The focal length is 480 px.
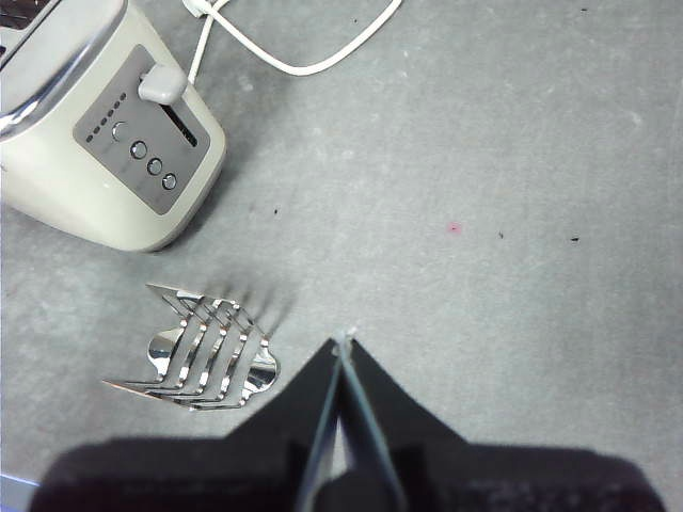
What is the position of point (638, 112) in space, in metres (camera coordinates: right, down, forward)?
(0.239, -0.118, 0.401)

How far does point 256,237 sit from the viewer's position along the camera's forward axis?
1.404 feet

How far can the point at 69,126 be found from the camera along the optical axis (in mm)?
304

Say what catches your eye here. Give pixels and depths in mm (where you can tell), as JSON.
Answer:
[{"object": "white power cord", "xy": [305, 70]}, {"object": "button", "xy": [139, 150], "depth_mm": 355}, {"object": "rack", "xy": [204, 353], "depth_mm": 390}]

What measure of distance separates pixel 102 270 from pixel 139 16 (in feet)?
0.75

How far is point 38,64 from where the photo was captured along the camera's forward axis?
291 mm

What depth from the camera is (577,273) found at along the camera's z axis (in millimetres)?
355

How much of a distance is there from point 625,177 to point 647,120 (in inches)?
2.36

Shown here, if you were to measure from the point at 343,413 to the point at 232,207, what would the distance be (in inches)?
14.11

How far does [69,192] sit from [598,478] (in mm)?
368

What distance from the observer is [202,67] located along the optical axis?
53.8 centimetres

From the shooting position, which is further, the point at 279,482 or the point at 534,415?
the point at 534,415

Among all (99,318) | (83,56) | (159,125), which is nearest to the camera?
(83,56)

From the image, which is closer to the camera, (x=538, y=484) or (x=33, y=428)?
(x=538, y=484)

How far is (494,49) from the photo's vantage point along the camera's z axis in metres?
0.46

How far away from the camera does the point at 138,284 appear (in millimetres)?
433

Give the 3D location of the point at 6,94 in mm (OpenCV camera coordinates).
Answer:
(-203, -95, 285)

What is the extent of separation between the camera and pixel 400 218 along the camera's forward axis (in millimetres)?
406
